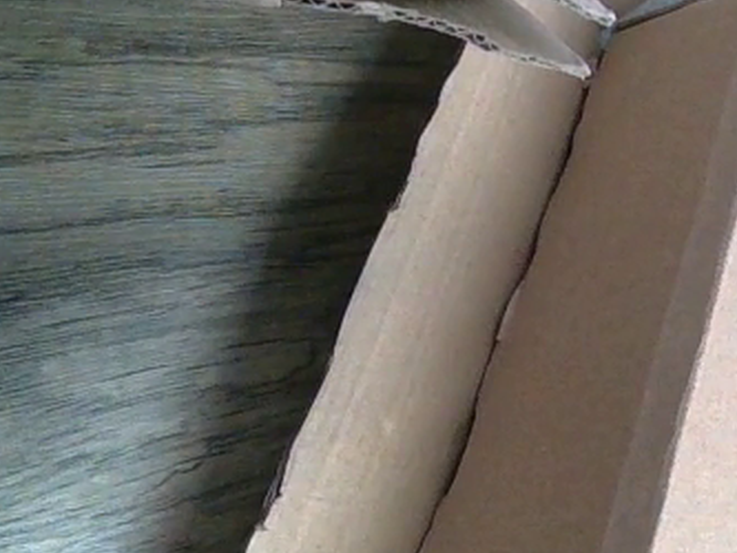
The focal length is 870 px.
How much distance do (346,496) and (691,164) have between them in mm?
90

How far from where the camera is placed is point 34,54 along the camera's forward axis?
5.52 inches

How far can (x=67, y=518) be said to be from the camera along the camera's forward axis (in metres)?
0.137

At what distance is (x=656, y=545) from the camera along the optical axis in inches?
5.19

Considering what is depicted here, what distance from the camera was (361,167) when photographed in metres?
0.172

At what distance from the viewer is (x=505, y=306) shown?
0.589 ft

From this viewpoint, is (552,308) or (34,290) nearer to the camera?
(34,290)

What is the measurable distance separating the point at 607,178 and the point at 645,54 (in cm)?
3.2

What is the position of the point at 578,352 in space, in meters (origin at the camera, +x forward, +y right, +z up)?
(0.160, 0.040, -0.014)

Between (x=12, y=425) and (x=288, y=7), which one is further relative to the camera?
(x=288, y=7)

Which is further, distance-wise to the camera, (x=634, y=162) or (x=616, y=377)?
(x=634, y=162)

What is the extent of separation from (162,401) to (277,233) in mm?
36

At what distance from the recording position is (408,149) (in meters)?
0.178

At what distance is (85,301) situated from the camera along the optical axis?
0.141m

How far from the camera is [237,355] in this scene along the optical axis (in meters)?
0.154

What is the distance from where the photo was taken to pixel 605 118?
0.611 ft

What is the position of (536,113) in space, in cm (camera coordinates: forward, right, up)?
(18.5, 3.6, 3.5)

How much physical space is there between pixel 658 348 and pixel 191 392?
0.081 meters

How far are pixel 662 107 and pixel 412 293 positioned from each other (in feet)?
0.215

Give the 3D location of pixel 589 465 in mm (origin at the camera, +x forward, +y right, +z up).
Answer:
(146, 38, -33)

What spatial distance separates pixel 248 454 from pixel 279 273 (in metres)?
0.033
